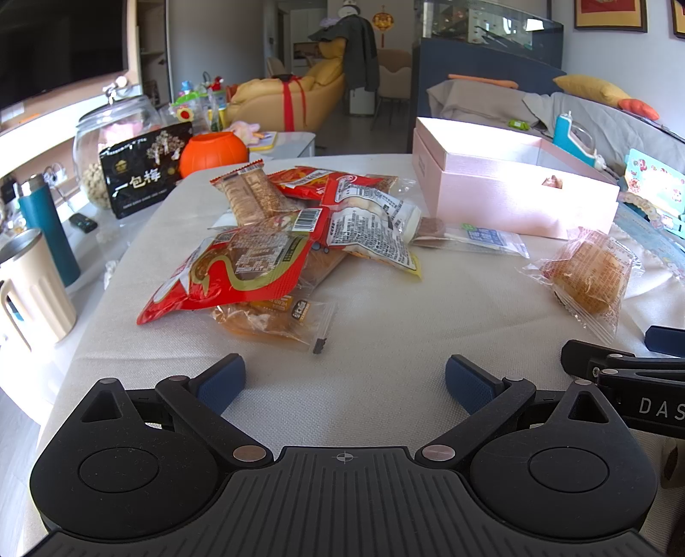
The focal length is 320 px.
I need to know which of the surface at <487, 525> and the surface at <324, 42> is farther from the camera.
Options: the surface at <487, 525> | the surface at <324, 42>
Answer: the surface at <324, 42>
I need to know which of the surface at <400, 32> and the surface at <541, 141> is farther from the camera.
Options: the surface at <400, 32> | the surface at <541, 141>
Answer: the surface at <400, 32>
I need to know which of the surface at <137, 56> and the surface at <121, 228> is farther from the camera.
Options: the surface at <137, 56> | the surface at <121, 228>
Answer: the surface at <137, 56>
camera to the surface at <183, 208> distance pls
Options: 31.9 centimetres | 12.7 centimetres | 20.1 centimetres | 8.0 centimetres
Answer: 31.9 centimetres
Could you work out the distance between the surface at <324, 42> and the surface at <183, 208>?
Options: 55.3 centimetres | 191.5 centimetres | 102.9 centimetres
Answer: 191.5 centimetres
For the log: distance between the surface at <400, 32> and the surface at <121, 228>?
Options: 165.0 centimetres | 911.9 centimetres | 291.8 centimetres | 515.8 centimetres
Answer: 515.8 centimetres
